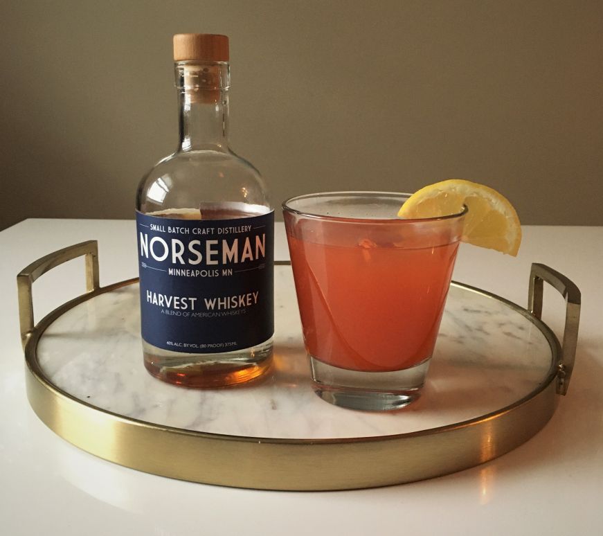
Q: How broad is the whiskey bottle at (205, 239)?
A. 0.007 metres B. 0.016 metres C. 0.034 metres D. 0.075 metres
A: D. 0.075 metres
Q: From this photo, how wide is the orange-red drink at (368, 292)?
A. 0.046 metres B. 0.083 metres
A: B. 0.083 metres
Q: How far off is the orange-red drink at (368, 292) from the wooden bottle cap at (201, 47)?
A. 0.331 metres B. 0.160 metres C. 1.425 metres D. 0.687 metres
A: B. 0.160 metres
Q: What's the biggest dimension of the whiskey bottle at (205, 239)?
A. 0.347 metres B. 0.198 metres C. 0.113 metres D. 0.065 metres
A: B. 0.198 metres
